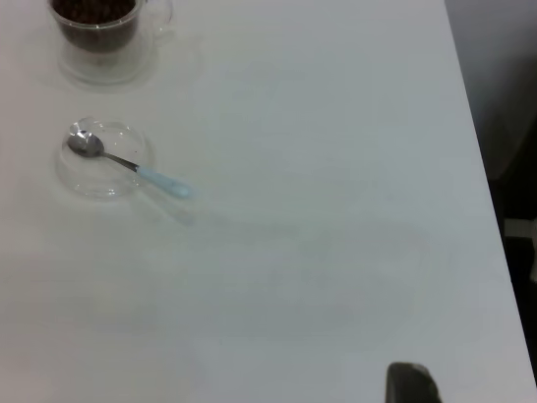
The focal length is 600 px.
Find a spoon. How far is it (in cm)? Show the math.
Position in the image: (84, 143)
Edge pixels: (69, 136), (188, 195)
Apparent span = sqrt((188 - 69)^2 + (195 - 136)^2) = 133 px
Actual span: about 12.5 cm
Distance from the camera = focal length * actual span / apparent span = 600 * 12.5 / 133 = 56.4 cm
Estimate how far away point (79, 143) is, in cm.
55.4
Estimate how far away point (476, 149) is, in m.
0.61
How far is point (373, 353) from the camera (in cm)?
48.8
